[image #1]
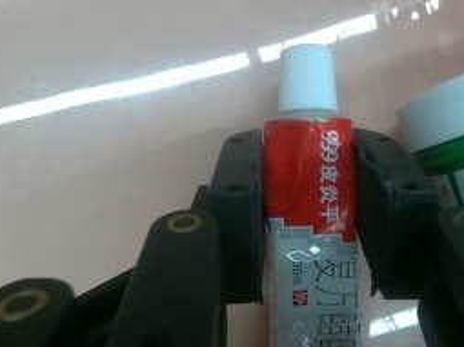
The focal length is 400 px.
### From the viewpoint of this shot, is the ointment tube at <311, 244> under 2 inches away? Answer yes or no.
no

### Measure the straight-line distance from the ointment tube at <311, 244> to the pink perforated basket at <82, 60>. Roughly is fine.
~3 inches

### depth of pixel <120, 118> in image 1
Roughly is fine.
~5 inches

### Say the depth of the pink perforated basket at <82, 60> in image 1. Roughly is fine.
~5 inches

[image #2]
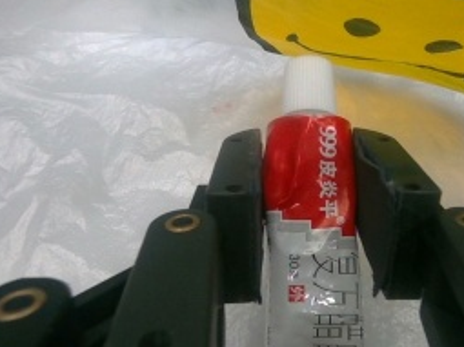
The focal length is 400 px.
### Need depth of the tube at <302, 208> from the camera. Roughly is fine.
~4 inches

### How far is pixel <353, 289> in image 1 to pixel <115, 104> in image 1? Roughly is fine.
~3 inches

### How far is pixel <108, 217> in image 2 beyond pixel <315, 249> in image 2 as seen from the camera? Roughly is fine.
~2 inches

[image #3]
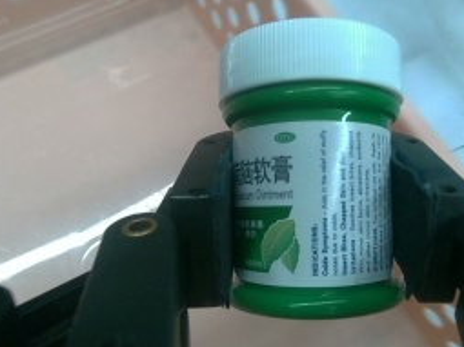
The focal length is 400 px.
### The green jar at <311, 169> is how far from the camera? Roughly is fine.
~3 inches

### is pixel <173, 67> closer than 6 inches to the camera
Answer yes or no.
no

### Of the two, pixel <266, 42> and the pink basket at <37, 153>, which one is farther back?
the pink basket at <37, 153>

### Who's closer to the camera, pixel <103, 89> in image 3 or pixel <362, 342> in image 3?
pixel <362, 342> in image 3

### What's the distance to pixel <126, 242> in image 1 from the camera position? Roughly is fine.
~4 inches

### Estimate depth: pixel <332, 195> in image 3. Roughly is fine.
~3 inches

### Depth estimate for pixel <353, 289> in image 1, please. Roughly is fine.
~3 inches

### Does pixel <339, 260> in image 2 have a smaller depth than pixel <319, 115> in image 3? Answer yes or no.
no

